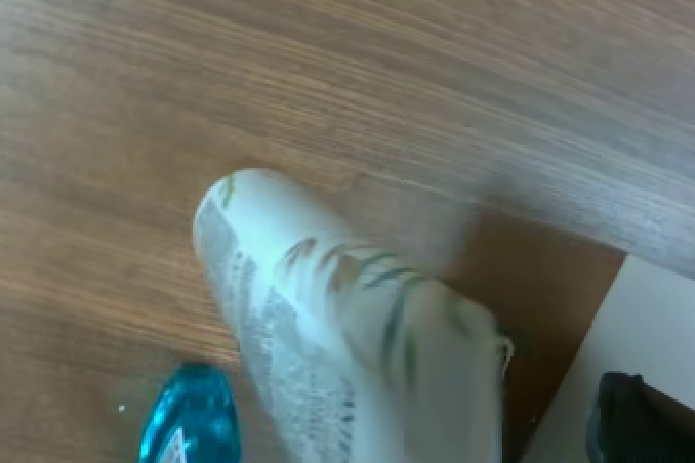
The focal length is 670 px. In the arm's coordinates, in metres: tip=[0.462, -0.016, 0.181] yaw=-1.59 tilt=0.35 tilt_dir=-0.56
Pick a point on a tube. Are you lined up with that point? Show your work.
Tube: pixel (333, 353)
Where the gripper would land: (187, 177)
Gap right in the image ≈ 0.015 m
Gap up in the image ≈ -0.003 m
Image right, in the arm's axes = (cos(yaw), sin(yaw)) = (cos(-1.59), sin(-1.59)) = (-0.019, -1.000)
Image up, in the arm's axes = (-sin(yaw), cos(yaw)) = (1.000, -0.019)
Move = gap right × image right + gap up × image up = 0.015 × (-0.019, -1.000) + (-0.003) × (1.000, -0.019) = (-0.003, -0.015) m
Target = tip + move = (0.462, -0.016) + (-0.003, -0.015) = (0.459, -0.031) m
Distance to move = √((-0.003)² + (-0.015)²) = 0.015 m
Lined up (within 0.02 m)? 0.015 < 0.02, so yes
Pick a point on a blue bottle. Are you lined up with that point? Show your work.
Blue bottle: pixel (191, 455)
Where the gripper would land: (187, 177)
Gap right in the image ≈ -0.003 m
Gap up in the image ≈ -0.093 m
Image right, in the arm's axes = (cos(yaw), sin(yaw)) = (cos(-1.59), sin(-1.59)) = (-0.019, -1.000)
Image up, in the arm's axes = (-sin(yaw), cos(yaw)) = (1.000, -0.019)
Move = gap right × image right + gap up × image up = -0.003 × (-0.019, -1.000) + (-0.093) × (1.000, -0.019) = (-0.093, 0.005) m
Target = tip + move = (0.462, -0.016) + (-0.093, 0.005) = (0.369, -0.011) m
Distance to move = √((-0.093)² + 0.005²) = 0.093 m
Lined up (within 0.02 m)? 0.093 ≥ 0.02, so no
